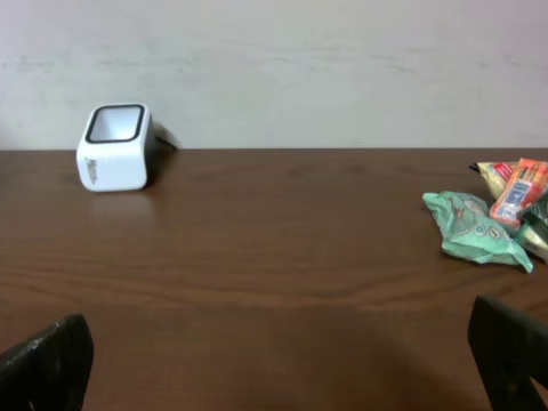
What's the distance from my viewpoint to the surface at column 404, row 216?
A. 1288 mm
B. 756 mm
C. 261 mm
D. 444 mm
D
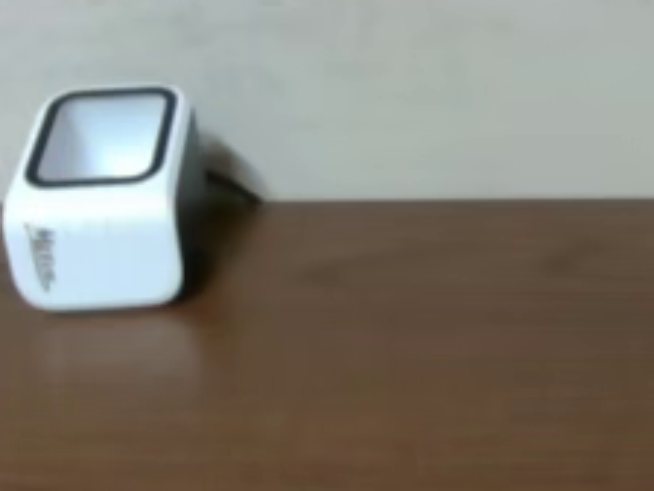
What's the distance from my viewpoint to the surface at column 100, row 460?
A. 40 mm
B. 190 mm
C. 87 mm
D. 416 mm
D
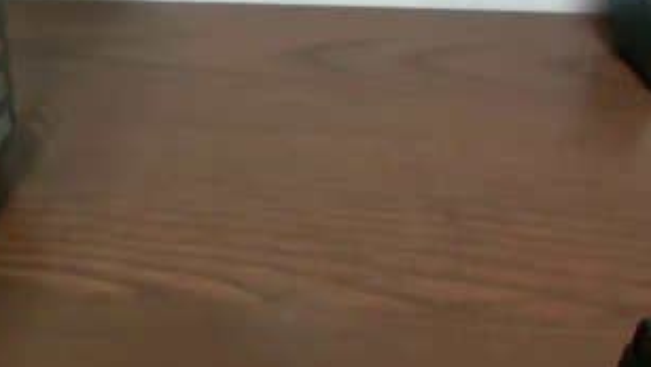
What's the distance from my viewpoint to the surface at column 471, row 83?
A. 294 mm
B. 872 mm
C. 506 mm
C
